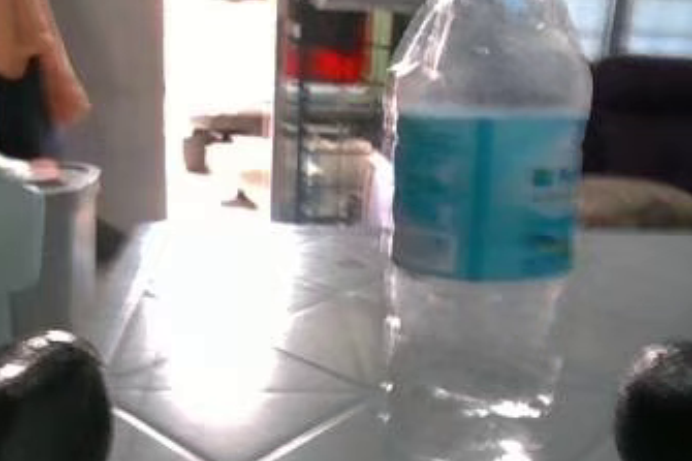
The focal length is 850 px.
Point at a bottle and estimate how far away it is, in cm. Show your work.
Position in the image: (490, 96)
Opposite edges: (395, 196), (576, 217)
Span in the image = √((576 − 395)² + (217 − 196)²) = 182 px
Actual span ≈ 6.2 cm
Distance from the camera = focal length × actual span ÷ span in the image = 850 × 6.2 ÷ 182 = 29.0 cm
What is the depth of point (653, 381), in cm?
9.6
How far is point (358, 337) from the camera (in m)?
0.509
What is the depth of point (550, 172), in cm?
27.8
